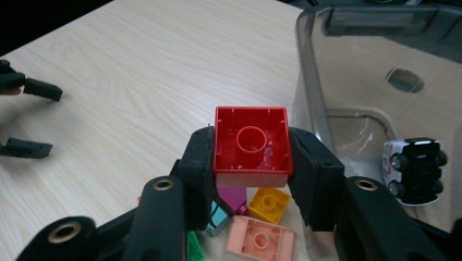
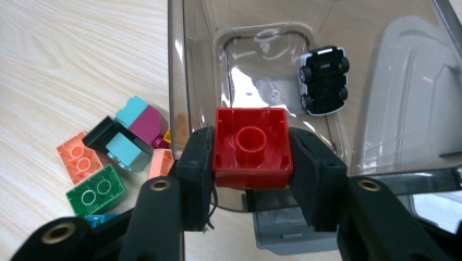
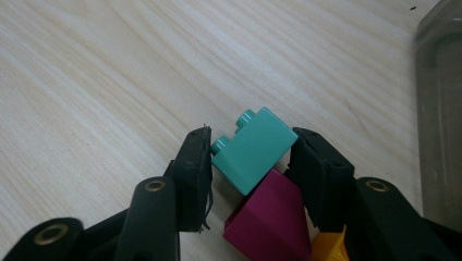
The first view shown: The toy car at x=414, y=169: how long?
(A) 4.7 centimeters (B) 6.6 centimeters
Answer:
(B) 6.6 centimeters
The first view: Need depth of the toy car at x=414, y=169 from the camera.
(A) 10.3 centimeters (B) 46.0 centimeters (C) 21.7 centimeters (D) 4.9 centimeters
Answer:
(C) 21.7 centimeters
